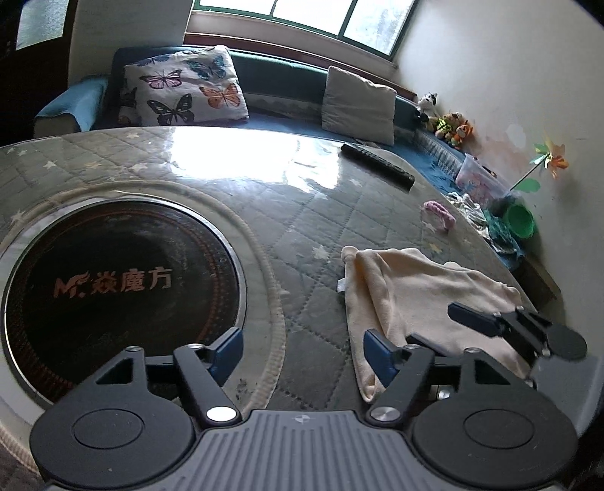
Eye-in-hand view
the spot at x=525, y=215 z-depth ... 141 cm
front-most of the quilted round table @ x=302, y=212, the spot at x=233, y=104 ... the quilted round table @ x=302, y=212
the spot at x=410, y=57 distance from lens ... 213 cm
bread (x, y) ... no bread visible
